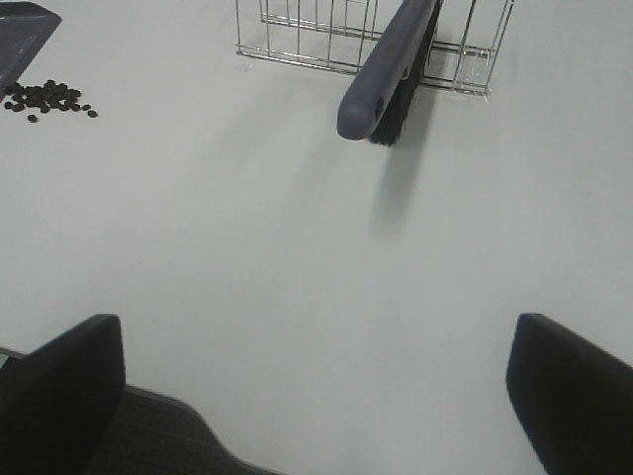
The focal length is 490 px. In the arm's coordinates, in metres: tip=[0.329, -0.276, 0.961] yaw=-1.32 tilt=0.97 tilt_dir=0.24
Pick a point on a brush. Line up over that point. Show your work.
Brush: pixel (391, 64)
Spot straight below the gripper: below the image
Error right in the image ≈ 0.063 m
Error up in the image ≈ 0.269 m
Image right, in the arm's axes = (cos(yaw), sin(yaw)) = (cos(-1.32), sin(-1.32)) = (0.248, -0.969)
Image up, in the arm's axes = (-sin(yaw), cos(yaw)) = (0.969, 0.248)
Move = error right × image right + error up × image up = 0.063 × (0.248, -0.969) + 0.269 × (0.969, 0.248) = (0.276, 0.006) m
New position = tip + move = (0.329, -0.276) + (0.276, 0.006) = (0.605, -0.270) m
Length of the move = √(0.276² + 0.006²) = 0.276 m
Lined up already (within 0.02 m)? 0.276 ≥ 0.02, so no
